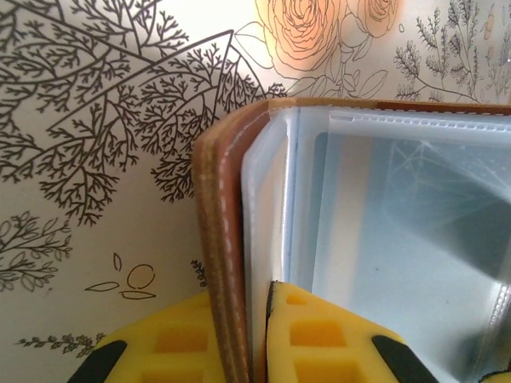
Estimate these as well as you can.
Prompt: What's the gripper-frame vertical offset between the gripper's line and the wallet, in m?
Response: up: 0.021

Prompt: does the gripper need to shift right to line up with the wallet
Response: Yes

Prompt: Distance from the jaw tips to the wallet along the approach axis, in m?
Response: 0.018

